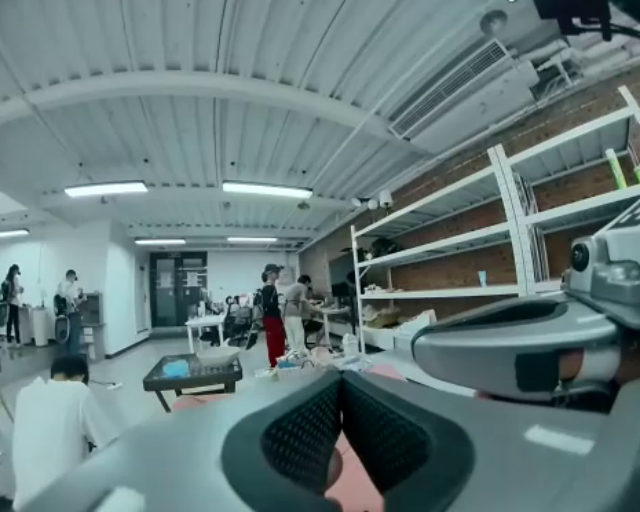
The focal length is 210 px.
What's the length of the vector from the spot at pixel <428, 299> to the spot at pixel <212, 119>? (in meters) Tell me briefly.
approx 3.20 m

From where this photo was taken, how far away is the spot at pixel <428, 299>? (in meters) Tell me briefly.
Around 2.34 m.

By how much does the camera's distance to the spot at pixel <413, 149> exceed its distance to the spot at pixel <212, 119>? (in meters) Tell me briefly.
Looks like 0.28 m.

